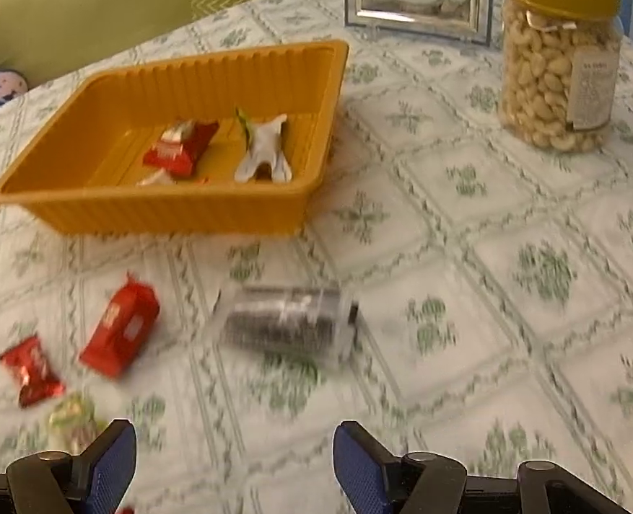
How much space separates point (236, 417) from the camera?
0.935 ft

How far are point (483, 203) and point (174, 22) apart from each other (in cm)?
128.7

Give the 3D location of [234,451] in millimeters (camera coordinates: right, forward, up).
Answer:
(-41, 270, -102)

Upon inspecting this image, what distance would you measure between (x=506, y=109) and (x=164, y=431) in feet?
1.197

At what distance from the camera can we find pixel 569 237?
0.339 metres

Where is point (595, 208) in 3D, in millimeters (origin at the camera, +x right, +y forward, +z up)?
(203, 354, 38)

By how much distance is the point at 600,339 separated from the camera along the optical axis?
28.0 cm

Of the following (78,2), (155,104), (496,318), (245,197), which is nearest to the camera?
(496,318)

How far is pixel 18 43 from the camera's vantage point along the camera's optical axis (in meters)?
1.260

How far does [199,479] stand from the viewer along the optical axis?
260mm

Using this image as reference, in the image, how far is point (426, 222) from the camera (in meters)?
0.366

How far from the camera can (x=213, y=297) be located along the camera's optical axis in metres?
0.352

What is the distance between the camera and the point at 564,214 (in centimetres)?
35.4

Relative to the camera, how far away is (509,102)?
421 millimetres

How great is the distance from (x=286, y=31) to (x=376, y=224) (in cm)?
37.6

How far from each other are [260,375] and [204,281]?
90mm

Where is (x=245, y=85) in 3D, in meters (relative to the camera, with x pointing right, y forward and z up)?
(-0.063, 0.484, 0.161)

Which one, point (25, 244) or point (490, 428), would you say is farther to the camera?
point (25, 244)

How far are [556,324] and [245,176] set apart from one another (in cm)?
24.0

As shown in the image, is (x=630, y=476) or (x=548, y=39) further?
(x=548, y=39)

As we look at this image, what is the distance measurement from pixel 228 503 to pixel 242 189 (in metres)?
0.182

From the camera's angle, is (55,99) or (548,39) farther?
(55,99)

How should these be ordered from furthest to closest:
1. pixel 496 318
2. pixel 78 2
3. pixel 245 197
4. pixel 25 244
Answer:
pixel 78 2, pixel 25 244, pixel 245 197, pixel 496 318
